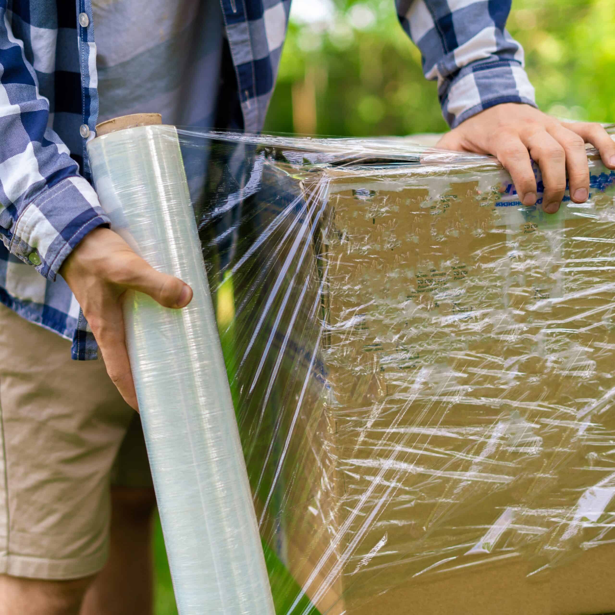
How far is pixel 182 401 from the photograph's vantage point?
0.49 meters

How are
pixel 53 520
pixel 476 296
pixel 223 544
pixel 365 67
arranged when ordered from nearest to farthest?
pixel 223 544, pixel 476 296, pixel 53 520, pixel 365 67

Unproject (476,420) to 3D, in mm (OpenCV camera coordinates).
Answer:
(185, 124, 596)

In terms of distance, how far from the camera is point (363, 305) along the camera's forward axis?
557mm

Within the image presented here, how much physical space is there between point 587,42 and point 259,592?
3693 millimetres

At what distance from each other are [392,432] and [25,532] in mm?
536

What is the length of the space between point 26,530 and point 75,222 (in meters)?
0.49

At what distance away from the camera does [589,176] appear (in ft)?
1.94

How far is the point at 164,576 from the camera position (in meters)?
1.42

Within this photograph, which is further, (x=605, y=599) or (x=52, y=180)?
(x=605, y=599)

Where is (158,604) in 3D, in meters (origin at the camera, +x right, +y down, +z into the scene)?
(-0.36, 0.71, 1.31)

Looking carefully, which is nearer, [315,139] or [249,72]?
[315,139]

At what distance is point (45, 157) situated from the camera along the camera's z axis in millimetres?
542

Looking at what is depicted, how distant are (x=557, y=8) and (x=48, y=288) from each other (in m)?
3.59

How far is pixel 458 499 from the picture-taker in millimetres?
602

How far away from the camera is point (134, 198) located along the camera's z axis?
0.51 m

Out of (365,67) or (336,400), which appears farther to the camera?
(365,67)

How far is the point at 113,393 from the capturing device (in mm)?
779

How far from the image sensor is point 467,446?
60cm

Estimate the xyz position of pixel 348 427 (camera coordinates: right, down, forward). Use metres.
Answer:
(0.04, 0.12, 0.57)

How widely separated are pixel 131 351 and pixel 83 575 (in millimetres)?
463

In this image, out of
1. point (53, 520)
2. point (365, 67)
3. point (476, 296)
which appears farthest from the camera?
point (365, 67)

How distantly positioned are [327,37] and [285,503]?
10.4ft
